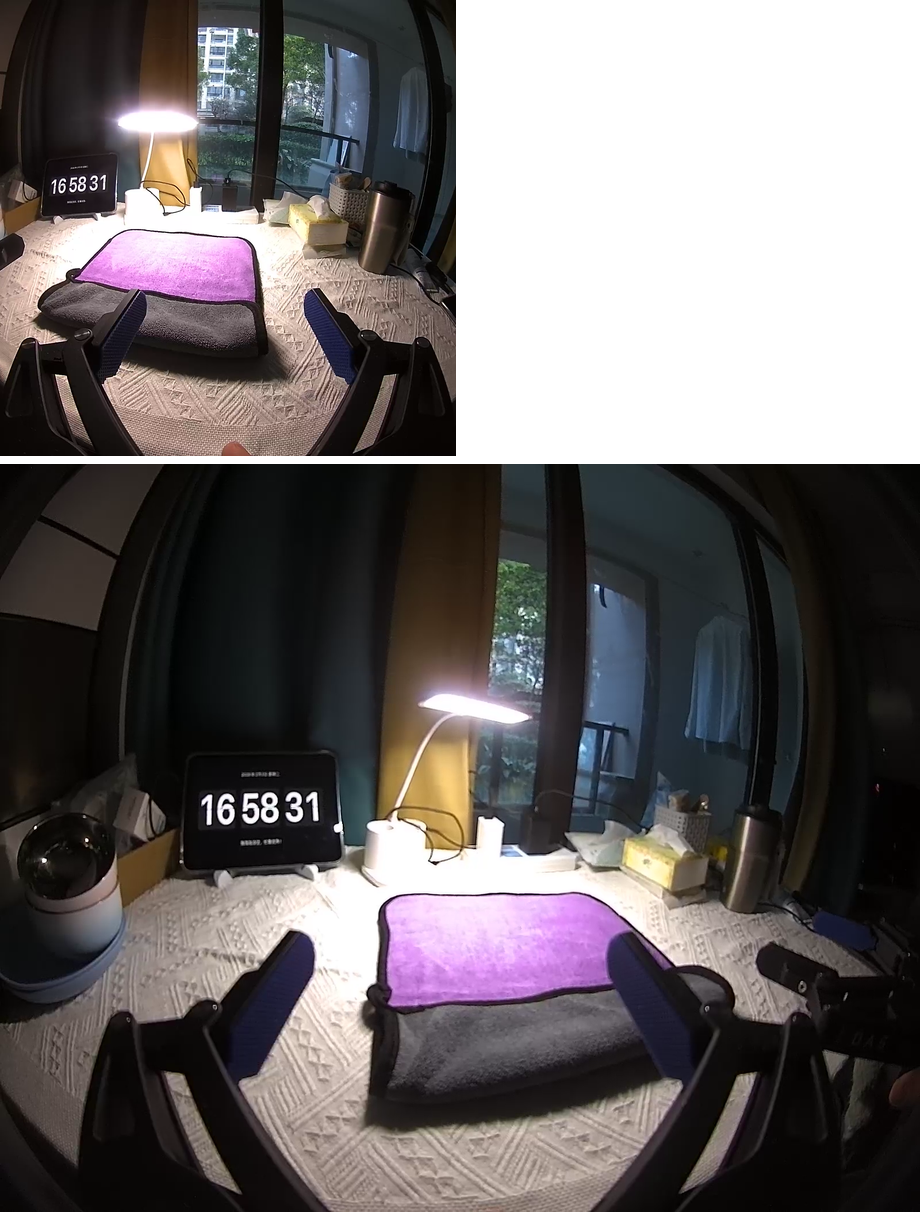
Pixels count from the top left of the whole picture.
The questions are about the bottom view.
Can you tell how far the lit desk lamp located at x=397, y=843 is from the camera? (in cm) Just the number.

49.5

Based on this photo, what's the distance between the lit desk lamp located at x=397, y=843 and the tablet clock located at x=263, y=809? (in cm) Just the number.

20.8

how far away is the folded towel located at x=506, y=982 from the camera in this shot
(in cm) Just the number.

29.0

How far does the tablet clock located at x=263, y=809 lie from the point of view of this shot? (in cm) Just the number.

45.6

